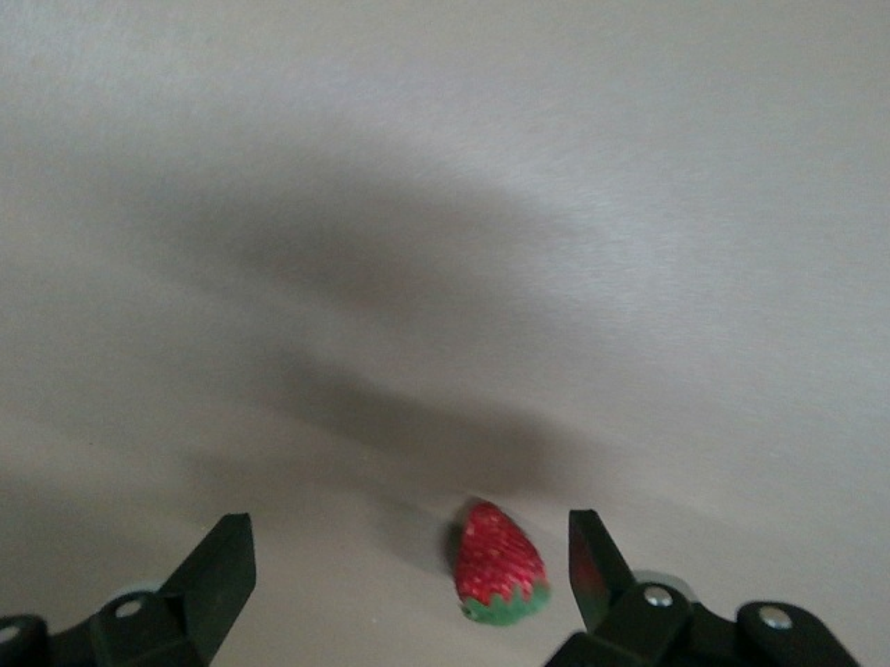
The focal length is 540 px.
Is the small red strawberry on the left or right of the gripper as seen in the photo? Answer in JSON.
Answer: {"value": "right"}
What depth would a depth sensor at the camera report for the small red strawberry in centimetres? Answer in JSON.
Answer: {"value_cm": 16.5}
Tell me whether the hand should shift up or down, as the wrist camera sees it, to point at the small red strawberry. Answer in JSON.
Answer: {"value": "down"}
